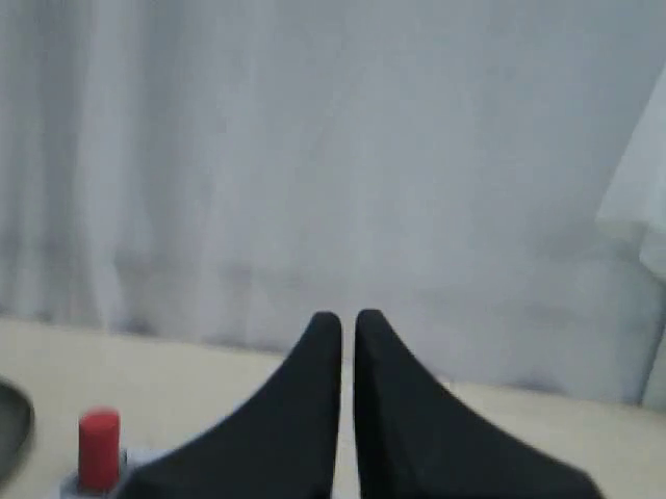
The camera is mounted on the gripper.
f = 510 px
How far does pixel (641, 283) lie from the point of view of this shot? No need to be exact. -> 691 millimetres
At what distance from the camera does pixel (351, 92) appear? No need to be exact. -> 672 millimetres
How far apart, point to point, are pixel (641, 283) and pixel (351, 92)? No need to be exact. -> 463 millimetres
how much further back is pixel (214, 84) compared to pixel (161, 453)
No need to be exact. -> 170 millimetres
If I'm looking through this camera, how far away is pixel (211, 169)? No need to be exact. -> 713 millimetres
Estimate depth: pixel (379, 362). No need to be exact. -> 90 millimetres
What's the z-distance of pixel (234, 449) from the camera? No need to be exact. -> 61 millimetres
